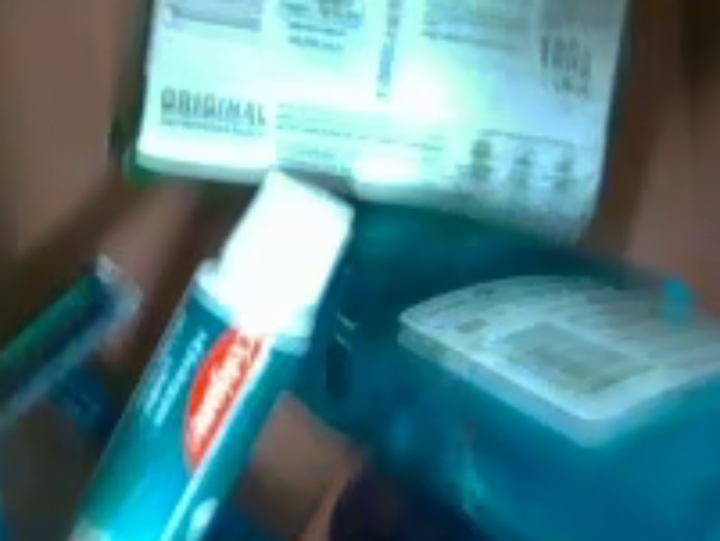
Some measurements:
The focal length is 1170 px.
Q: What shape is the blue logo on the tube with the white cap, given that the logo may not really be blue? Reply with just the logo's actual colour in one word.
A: Red
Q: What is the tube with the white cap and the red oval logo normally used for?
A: It normally holds toothpaste, which is used for brushing teeth.
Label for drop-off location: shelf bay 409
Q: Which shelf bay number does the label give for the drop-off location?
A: The label gives shelf bay 409.
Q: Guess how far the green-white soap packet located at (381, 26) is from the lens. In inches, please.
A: 7.6 inches
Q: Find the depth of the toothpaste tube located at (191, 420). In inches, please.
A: 7.4 inches
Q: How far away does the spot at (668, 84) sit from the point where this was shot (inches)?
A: 9.8 inches
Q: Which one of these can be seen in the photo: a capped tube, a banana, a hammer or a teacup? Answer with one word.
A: Tube
